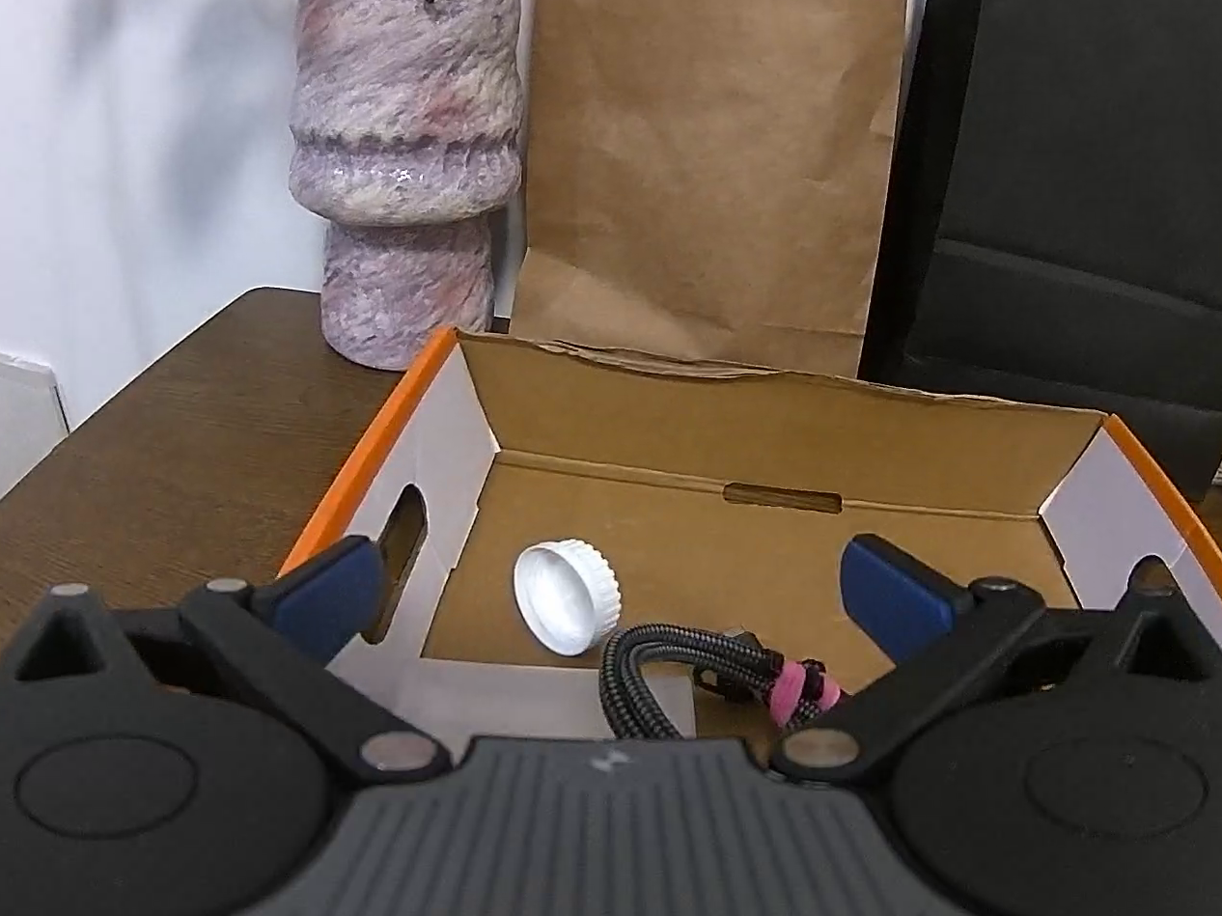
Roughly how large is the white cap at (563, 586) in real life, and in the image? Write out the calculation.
Physical span ≈ 4.1 cm
Opposite edges: (543, 542), (593, 648)
Span in the image = √((593 - 543)² + (648 - 542)²) = 117 px
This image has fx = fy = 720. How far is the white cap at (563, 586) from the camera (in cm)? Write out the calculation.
Distance from the camera = focal length · physical span / span in the image = 720 · 4.1 / 117 = 25.2 cm
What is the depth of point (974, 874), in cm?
3.9
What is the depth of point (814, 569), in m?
0.298
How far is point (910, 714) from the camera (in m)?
0.064
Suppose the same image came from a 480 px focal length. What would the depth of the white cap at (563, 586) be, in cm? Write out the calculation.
Distance from the camera = focal length · physical span / span in the image = 480 · 4.1 / 117 = 16.8 cm
